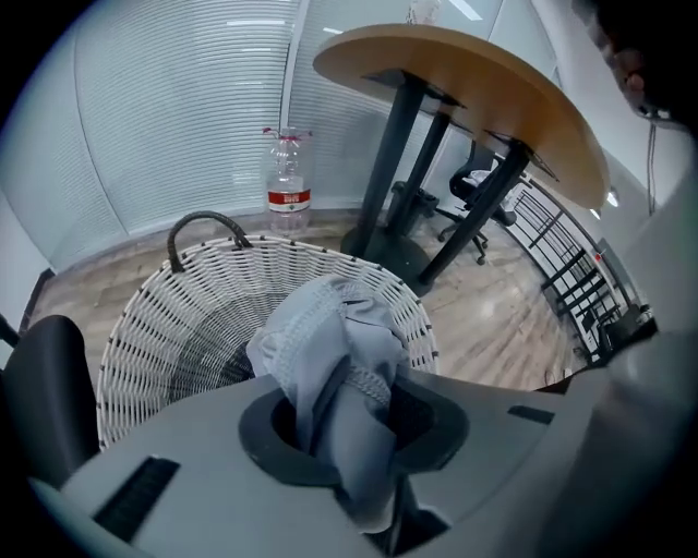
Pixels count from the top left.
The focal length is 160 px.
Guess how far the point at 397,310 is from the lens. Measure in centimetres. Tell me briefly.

26.3 centimeters, roughly.

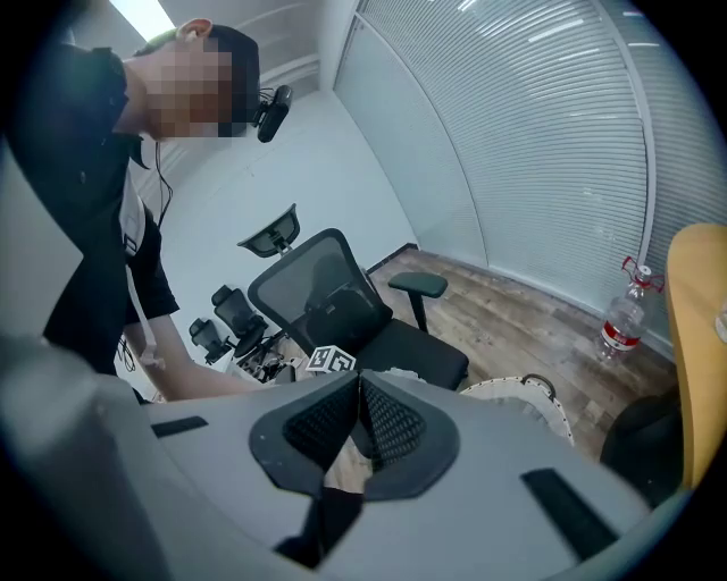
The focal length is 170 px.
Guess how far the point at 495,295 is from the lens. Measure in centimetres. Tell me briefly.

112.9 centimeters, roughly.

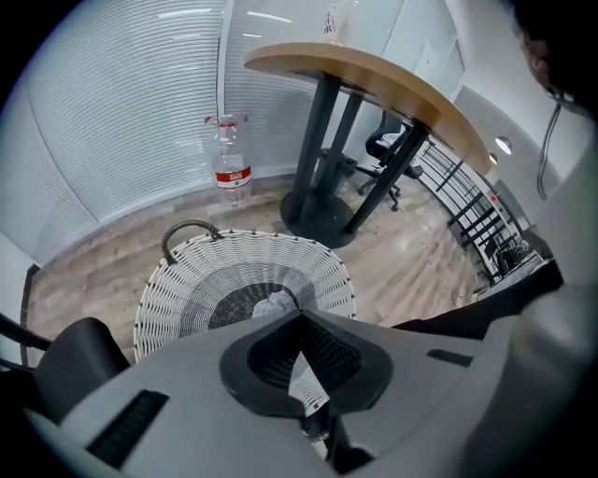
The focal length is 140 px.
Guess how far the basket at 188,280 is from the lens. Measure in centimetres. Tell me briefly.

28.2 centimeters, roughly.

